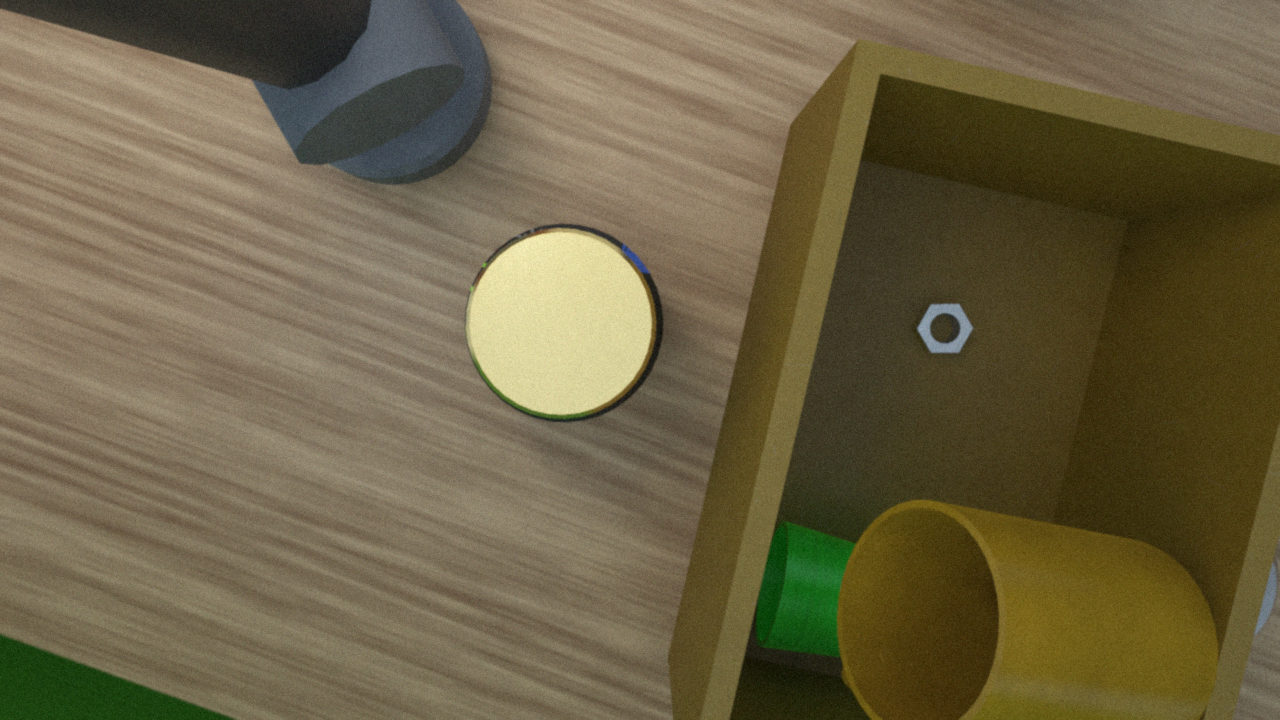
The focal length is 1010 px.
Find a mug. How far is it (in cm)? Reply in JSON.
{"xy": [1056, 622], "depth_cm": 35.1}
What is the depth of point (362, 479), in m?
0.556
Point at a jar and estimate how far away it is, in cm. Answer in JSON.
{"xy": [564, 323], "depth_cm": 42.8}
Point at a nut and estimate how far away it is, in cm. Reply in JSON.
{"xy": [956, 335], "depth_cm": 53.9}
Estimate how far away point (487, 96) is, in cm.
53.1
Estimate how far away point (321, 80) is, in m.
0.394
